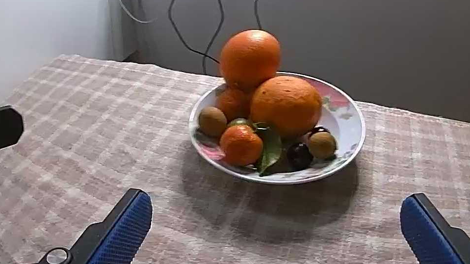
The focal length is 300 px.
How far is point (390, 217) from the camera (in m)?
0.246
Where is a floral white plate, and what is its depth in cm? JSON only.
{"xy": [341, 118], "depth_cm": 32.5}
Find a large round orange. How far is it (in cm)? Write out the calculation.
Pixel: (284, 102)
Edges: (257, 89), (317, 121)
Span in the image = √((317 − 257)² + (121 − 89)²) = 68 px
Real span ≈ 6.7 cm
Depth = focal length × real span ÷ span in the image = 300 × 6.7 ÷ 68 = 29.6 cm
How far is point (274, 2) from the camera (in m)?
0.629
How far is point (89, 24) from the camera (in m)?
0.591
